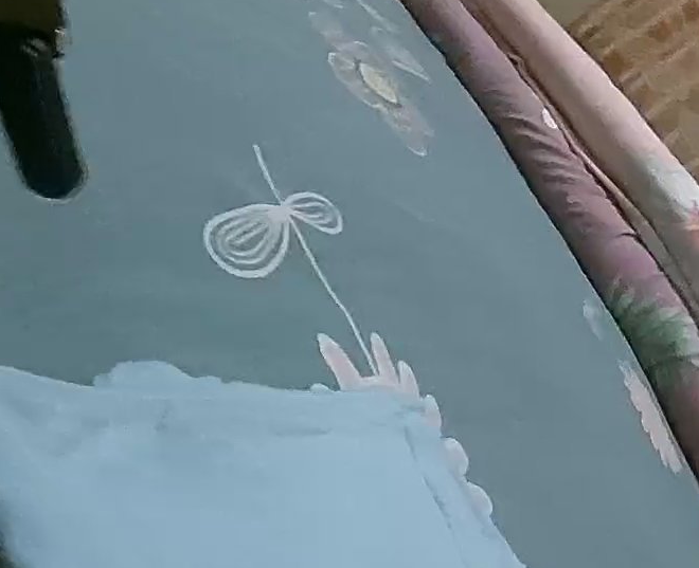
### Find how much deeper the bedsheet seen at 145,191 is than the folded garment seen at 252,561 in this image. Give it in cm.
Approximately 8.2 centimetres.

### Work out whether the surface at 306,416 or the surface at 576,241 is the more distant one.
My answer is the surface at 576,241.

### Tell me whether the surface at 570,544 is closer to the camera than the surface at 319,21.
Yes.

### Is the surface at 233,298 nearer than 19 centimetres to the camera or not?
No.

